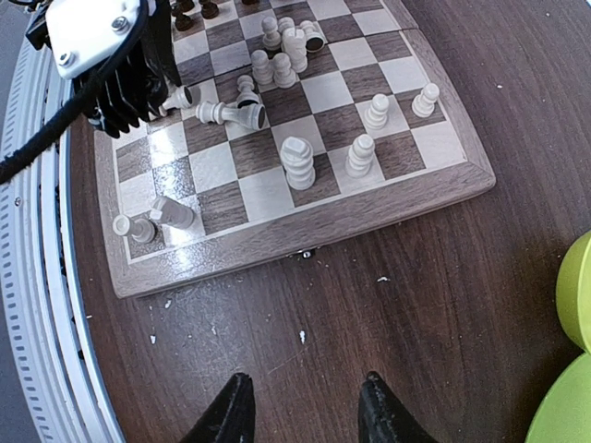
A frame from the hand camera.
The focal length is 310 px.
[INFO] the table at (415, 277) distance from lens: 0.21m.
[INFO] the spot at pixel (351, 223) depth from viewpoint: 0.19m.
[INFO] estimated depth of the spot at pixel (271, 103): 0.21m.
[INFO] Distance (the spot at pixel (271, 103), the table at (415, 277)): 0.16m.
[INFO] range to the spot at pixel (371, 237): 0.22m.
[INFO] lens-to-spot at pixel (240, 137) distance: 0.21m.
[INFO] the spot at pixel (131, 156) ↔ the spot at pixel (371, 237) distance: 0.19m.
